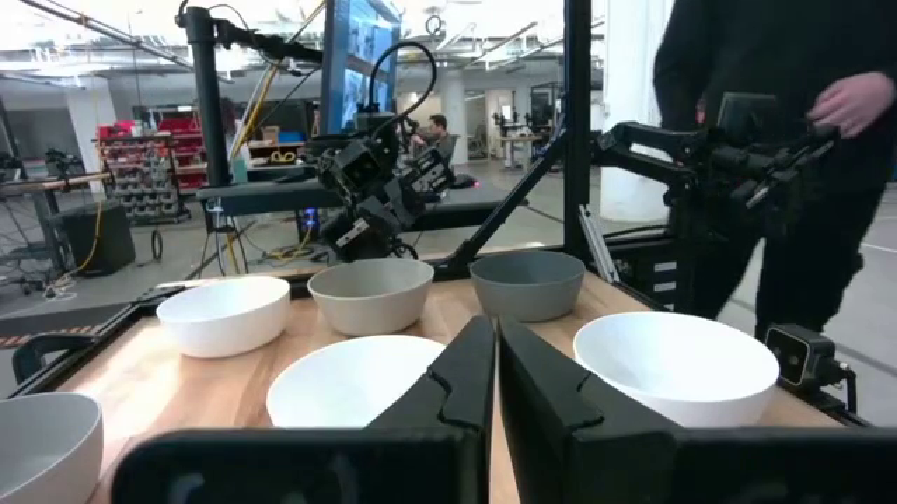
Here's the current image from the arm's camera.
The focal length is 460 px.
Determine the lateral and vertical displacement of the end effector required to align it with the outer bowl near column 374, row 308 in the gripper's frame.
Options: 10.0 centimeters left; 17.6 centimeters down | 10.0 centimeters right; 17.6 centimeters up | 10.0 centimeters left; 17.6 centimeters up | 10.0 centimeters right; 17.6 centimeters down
10.0 centimeters left; 17.6 centimeters down

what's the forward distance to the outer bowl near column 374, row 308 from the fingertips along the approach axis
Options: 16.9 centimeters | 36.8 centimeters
36.8 centimeters

